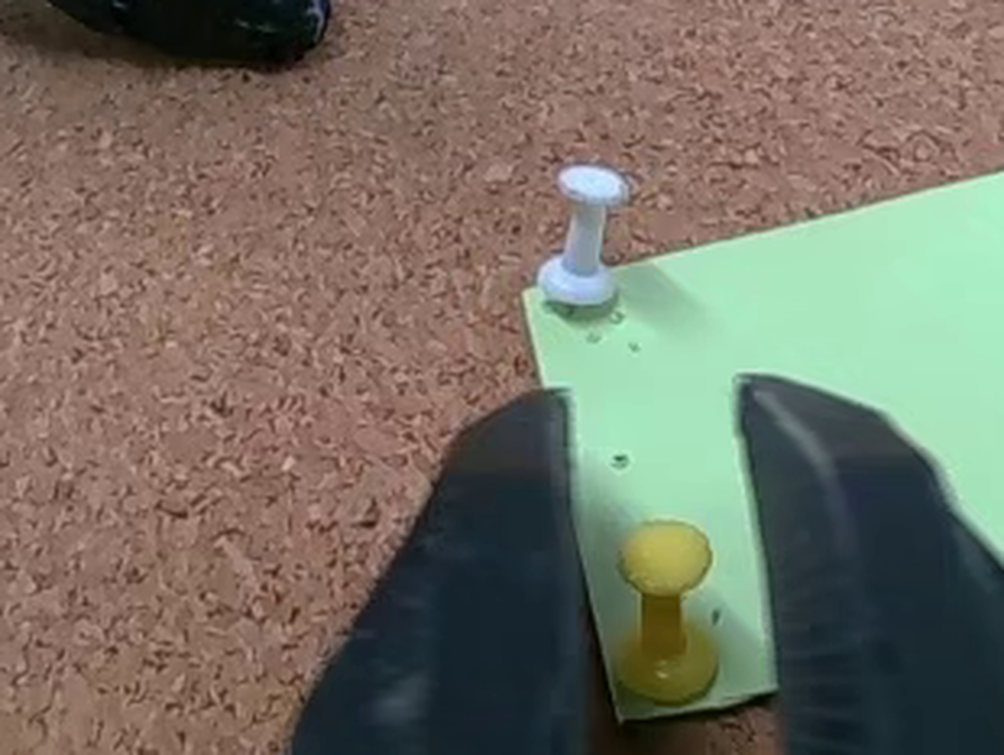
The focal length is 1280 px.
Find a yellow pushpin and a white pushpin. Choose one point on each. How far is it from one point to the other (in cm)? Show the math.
Yellow pushpin: pixel (668, 656), depth ≈ 9.9 cm
White pushpin: pixel (574, 277), depth ≈ 12.6 cm
Offset in the image plane ≈ 3.0 cm
Depth offset = 12.6 − 9.9 = 2.7 cm
Distance = √(offset in the image plane² + depth offset²) = √(3.0² + 2.7²) = 4.0 cm
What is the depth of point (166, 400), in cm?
12.6
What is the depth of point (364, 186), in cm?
14.7
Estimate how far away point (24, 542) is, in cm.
11.6
